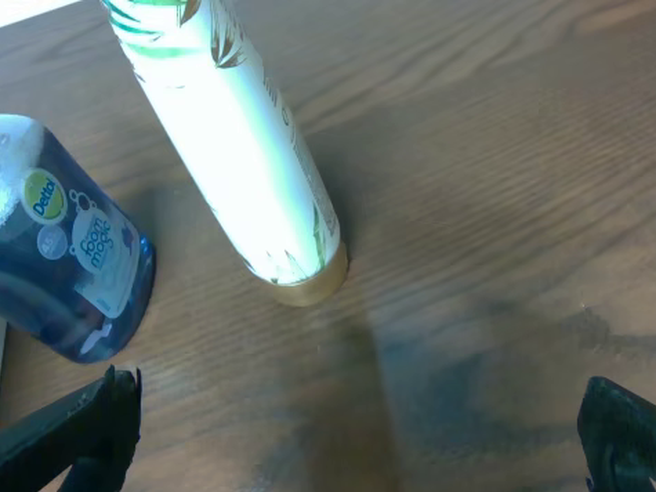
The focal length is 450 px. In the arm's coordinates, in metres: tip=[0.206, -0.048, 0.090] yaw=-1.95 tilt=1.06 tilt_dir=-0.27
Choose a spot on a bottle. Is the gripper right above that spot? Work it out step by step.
Bottle: pixel (44, 263)
Spot straight below the gripper: (406, 483)
Gap right in the image ~ -0.139 m
Gap up in the image ~ 0.074 m
Image right, in the arm's axes = (cos(yaw), sin(yaw)) = (cos(-1.95), sin(-1.95)) = (-0.370, -0.929)
Image up, in the arm's axes = (-sin(yaw), cos(yaw)) = (0.929, -0.370)
Move = gap right * image right + gap up * image up = -0.139 * (-0.370, -0.929) + 0.074 * (0.929, -0.370) = (0.120, 0.102) m
New position = tip + move = (0.206, -0.048) + (0.120, 0.102) = (0.326, 0.054) m
Length of the move = sqrt(0.120**2 + 0.102**2) = 0.157 m
Lined up (within 0.02 m)? 0.157 >= 0.02, so no
